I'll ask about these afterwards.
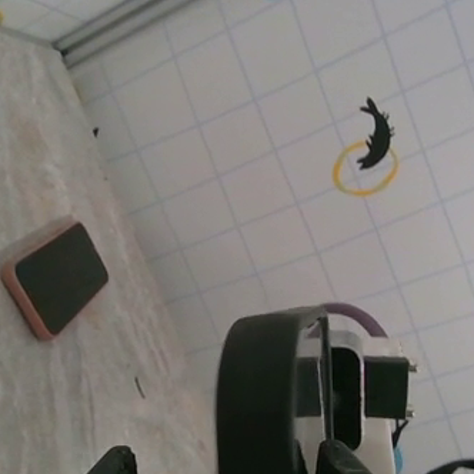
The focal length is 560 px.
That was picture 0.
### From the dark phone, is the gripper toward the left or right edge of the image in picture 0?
right

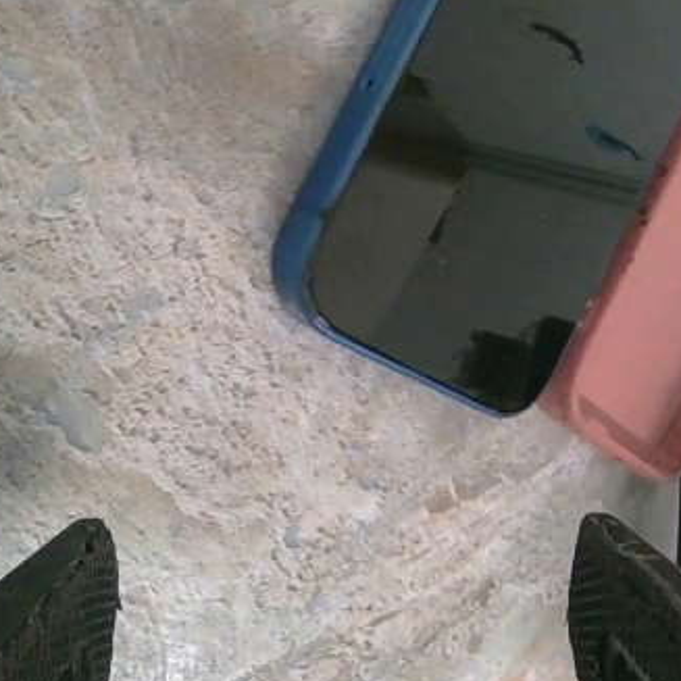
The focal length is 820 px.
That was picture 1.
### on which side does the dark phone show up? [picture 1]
right

